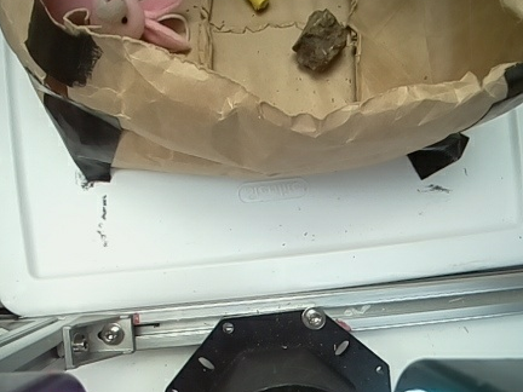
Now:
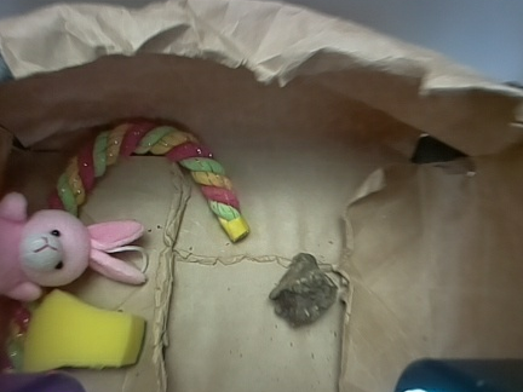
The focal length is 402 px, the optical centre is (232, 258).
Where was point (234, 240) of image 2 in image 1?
[258, 9]
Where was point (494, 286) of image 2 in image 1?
[475, 10]
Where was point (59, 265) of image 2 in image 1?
[125, 19]
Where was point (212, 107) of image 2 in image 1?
out of view
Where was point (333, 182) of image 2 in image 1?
out of view
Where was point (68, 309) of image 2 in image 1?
hidden
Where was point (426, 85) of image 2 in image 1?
out of view
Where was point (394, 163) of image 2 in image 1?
out of view
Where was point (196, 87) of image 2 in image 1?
out of view
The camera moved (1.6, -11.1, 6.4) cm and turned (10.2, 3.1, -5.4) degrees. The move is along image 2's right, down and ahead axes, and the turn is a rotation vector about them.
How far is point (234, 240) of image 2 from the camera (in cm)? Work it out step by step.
Match in image 1: (258, 9)
Lens distortion: too large to triangulate
Estimated depth ≈ 23.2 cm
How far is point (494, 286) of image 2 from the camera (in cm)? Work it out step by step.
Match in image 1: (475, 10)
Lens distortion: too large to triangulate
Estimated depth ≈ 20.1 cm
